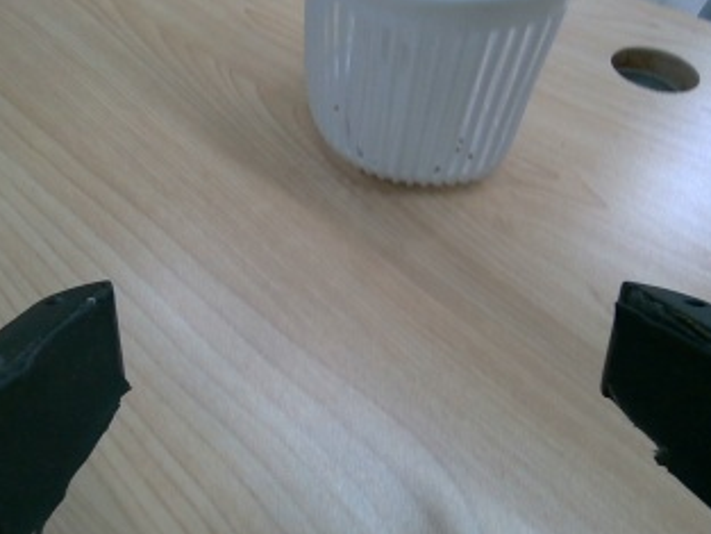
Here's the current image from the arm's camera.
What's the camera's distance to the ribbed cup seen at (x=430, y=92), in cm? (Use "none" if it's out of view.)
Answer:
18.9
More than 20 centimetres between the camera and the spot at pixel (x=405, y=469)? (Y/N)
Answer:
N
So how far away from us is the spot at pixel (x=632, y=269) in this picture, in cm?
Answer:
21.8
